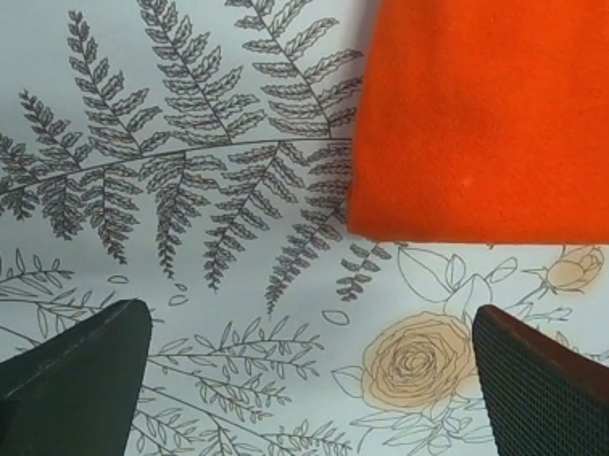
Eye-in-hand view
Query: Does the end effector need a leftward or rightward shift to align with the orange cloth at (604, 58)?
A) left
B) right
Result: B
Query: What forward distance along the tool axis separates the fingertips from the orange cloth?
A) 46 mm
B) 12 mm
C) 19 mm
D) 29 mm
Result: A
